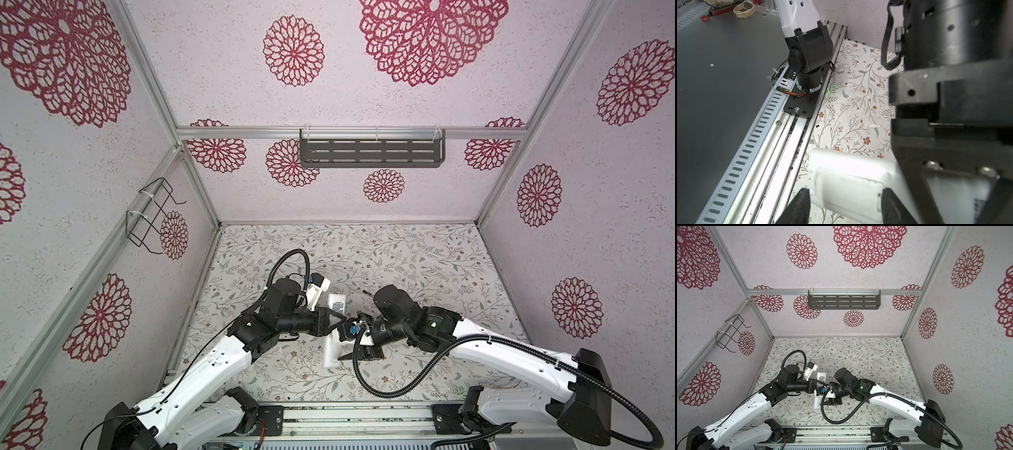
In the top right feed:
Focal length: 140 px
What's the horizontal offset of the remote @ <842, 161> from the tool tip in this view? Answer in metres.
Left by 0.002 m
Distance the end effector must still advance to come level with the remote @ <842, 161>? Answer in metres.
0.027 m
